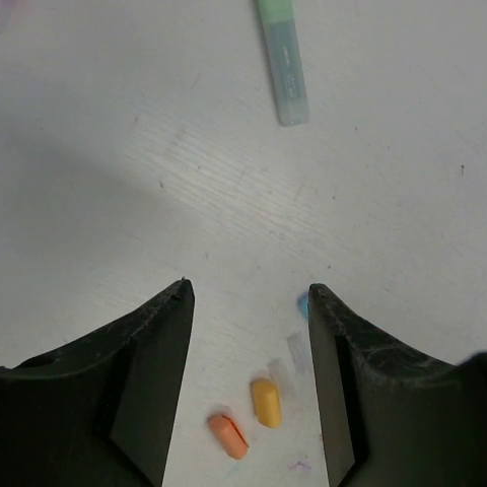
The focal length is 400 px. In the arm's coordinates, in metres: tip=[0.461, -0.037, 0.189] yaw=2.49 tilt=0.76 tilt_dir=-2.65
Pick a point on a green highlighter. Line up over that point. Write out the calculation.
Green highlighter: at (285, 86)
Where the gripper would land: (175, 225)
Error right in the image ≈ 0.082 m
Error up in the image ≈ 0.103 m
Image right, in the arm's axes = (cos(yaw), sin(yaw)) = (cos(2.49), sin(2.49)) = (-0.795, 0.606)
Image up, in the arm's axes = (-sin(yaw), cos(yaw)) = (-0.606, -0.795)
Move = error right · image right + error up · image up = 0.082 · (-0.795, 0.606) + 0.103 · (-0.606, -0.795) = (-0.128, -0.032) m
New position = tip + move = (0.461, -0.037) + (-0.128, -0.032) = (0.333, -0.069) m
Distance to move = √((-0.128)² + (-0.032)²) = 0.132 m
Lined up before moving (within 0.02 m)? 0.132 ≥ 0.02, so no
